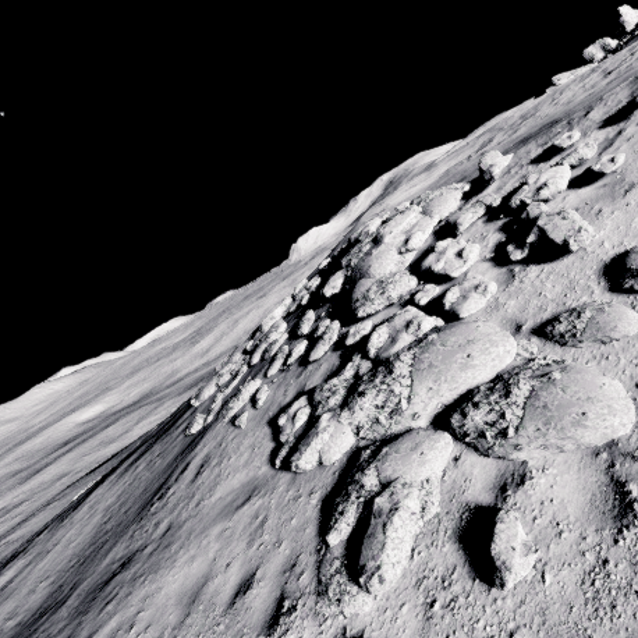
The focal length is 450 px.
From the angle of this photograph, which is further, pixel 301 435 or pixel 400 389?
pixel 301 435

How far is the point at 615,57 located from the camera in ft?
80.2

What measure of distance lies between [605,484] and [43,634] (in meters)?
12.0

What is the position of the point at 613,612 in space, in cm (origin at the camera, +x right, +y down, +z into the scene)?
(225, 225, 324)

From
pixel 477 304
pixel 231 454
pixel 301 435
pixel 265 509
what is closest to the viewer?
pixel 477 304

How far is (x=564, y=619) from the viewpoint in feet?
11.2

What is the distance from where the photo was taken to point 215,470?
33.5 feet

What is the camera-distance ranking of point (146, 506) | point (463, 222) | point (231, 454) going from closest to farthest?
point (463, 222) → point (231, 454) → point (146, 506)

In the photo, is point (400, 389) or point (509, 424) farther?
point (400, 389)

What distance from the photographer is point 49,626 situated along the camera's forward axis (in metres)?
10.2

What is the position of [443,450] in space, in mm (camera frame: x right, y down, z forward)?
(1536, 1627, 5358)

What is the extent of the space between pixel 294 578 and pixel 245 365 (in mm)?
10209

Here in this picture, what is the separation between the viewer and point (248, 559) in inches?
266

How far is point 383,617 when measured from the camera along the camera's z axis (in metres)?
4.46

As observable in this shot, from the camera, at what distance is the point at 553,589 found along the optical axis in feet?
11.9

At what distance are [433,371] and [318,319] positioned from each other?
650cm

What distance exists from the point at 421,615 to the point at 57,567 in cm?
1475

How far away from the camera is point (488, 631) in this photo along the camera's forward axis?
12.2ft

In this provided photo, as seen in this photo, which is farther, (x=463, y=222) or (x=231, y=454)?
(x=231, y=454)

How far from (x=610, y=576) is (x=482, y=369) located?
2711 millimetres

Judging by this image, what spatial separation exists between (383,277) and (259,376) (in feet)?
16.0

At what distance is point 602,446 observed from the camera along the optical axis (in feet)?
13.8

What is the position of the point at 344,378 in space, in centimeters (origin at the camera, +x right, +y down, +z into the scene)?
(49, 113, 829)
